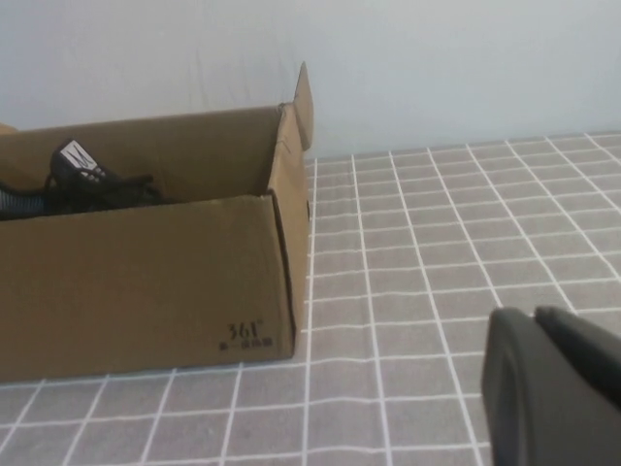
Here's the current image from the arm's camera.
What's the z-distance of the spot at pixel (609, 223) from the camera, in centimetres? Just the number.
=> 53.7
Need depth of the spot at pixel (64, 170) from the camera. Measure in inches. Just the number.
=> 18.8
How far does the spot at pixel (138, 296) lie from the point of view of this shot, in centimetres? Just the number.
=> 38.4
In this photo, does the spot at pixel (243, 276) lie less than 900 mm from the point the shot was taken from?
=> yes
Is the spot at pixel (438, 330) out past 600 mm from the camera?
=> no
